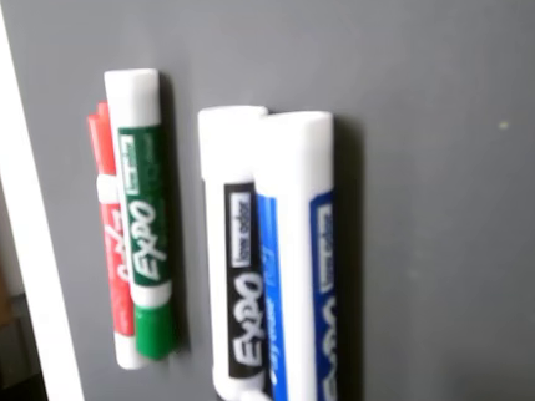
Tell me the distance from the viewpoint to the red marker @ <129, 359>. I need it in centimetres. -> 20.2 centimetres
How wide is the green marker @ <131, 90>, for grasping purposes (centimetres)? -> 1.6 centimetres
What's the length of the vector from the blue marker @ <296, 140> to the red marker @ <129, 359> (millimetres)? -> 152 millimetres
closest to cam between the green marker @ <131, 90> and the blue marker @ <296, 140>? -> The blue marker
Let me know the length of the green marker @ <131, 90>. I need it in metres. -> 0.119 metres
